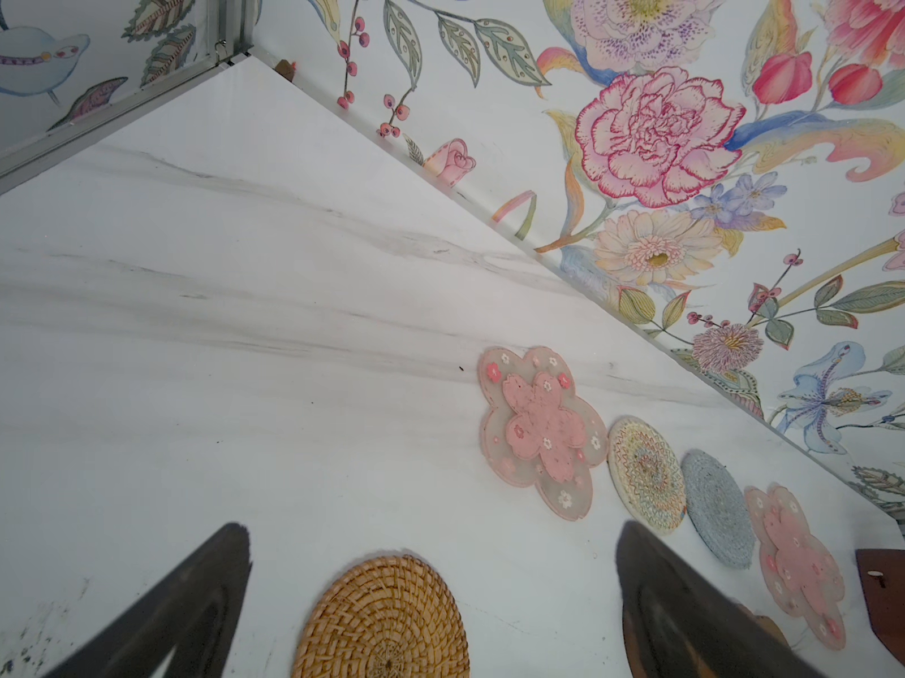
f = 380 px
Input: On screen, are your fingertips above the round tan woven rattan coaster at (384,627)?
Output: Yes.
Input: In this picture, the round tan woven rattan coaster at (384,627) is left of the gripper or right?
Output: Left for the round tan woven rattan coaster at (384,627).
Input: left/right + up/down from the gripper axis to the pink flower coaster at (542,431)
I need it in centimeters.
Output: In the gripper's own frame, pointing the fingers straight at the pink flower coaster at (542,431) calls for a shift of 10.4 cm to the right and 14.9 cm down.
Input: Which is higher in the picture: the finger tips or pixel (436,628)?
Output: The finger tips are higher in the picture.
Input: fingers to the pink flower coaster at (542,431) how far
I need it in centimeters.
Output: Distance is 28.0 cm.
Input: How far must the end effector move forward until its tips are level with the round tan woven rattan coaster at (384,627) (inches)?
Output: Roughly 2.6 in ahead of the tips.
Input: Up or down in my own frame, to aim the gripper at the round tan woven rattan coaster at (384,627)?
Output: To aim directly at the round tan woven rattan coaster at (384,627), the end effector must shift, in its own frame, down.
